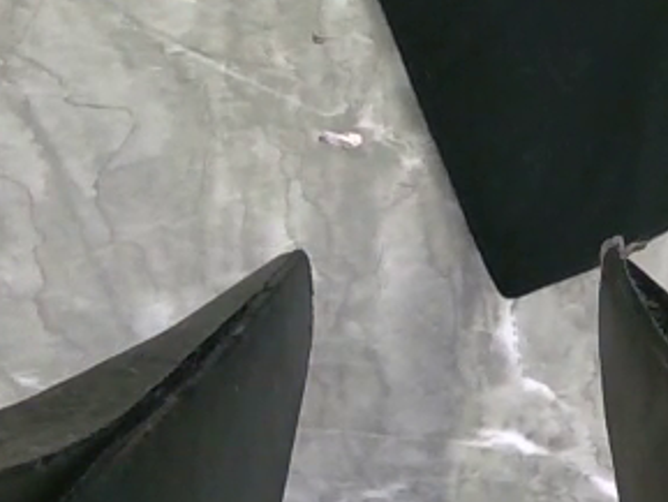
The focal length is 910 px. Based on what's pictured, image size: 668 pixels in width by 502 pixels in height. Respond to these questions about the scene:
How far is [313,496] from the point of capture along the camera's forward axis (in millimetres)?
224

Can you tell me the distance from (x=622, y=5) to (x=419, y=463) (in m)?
0.119

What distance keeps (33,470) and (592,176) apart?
0.154m

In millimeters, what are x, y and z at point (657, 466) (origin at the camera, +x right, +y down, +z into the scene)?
(34, 23, 94)

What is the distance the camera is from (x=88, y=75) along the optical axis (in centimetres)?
17.3

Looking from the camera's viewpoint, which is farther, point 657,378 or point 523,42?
point 523,42

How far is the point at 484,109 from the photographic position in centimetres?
18.6

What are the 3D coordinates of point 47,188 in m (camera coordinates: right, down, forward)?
(-0.053, -0.012, 0.182)

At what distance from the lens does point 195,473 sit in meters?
0.098

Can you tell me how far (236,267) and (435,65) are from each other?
0.058 meters

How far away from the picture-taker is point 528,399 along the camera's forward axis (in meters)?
0.224

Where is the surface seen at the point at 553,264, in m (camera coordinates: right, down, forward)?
(0.051, 0.003, 0.207)

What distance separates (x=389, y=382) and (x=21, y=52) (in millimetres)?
105

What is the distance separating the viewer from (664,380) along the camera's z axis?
0.091m

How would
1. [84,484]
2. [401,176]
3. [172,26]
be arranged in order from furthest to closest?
[401,176] → [172,26] → [84,484]

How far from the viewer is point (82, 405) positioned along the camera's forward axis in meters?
0.093

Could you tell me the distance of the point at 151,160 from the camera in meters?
0.182

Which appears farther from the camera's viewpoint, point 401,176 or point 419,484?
point 419,484

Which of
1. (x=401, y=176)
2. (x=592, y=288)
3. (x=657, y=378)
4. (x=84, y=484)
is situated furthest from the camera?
(x=592, y=288)

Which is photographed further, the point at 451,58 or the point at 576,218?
the point at 576,218

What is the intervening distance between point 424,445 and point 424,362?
23 millimetres

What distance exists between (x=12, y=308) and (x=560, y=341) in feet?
0.395

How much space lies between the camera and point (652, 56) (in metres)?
0.184
